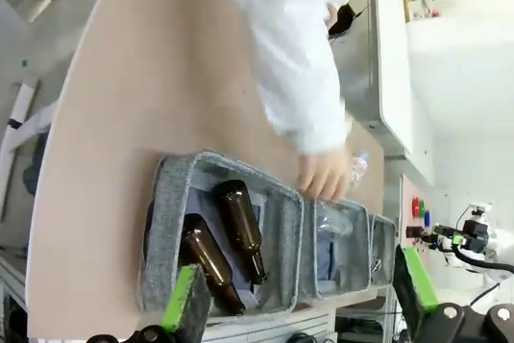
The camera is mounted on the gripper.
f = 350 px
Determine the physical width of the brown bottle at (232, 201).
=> The brown bottle at (232, 201): about 5.1 cm.
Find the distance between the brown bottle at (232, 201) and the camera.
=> Depth: 52.9 cm.
